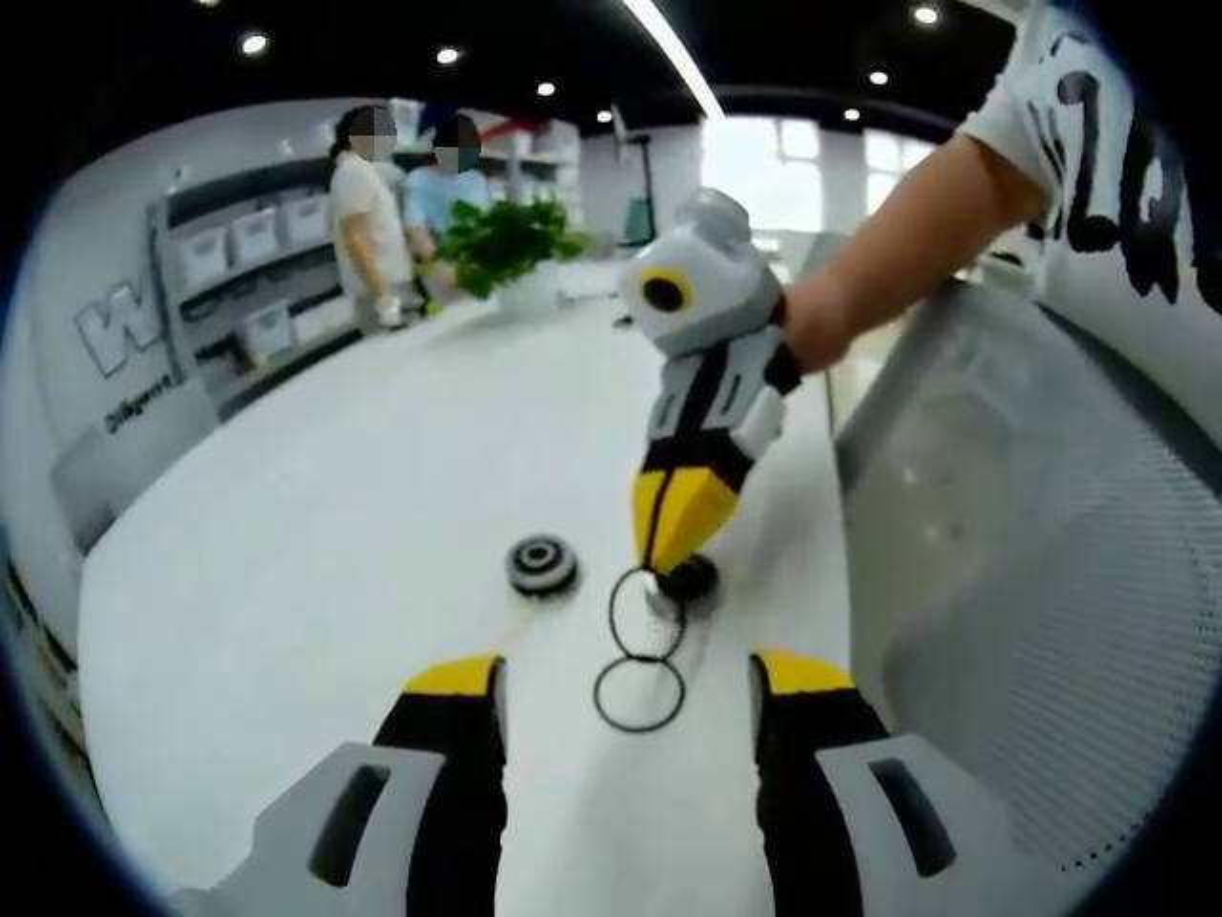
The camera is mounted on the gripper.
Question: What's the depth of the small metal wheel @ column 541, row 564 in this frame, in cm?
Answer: Relative to the camera, the small metal wheel @ column 541, row 564 sits at a depth of 22.5 cm.

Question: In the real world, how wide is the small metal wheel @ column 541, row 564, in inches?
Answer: The physical width of the small metal wheel @ column 541, row 564 comes out to 1.7 in.

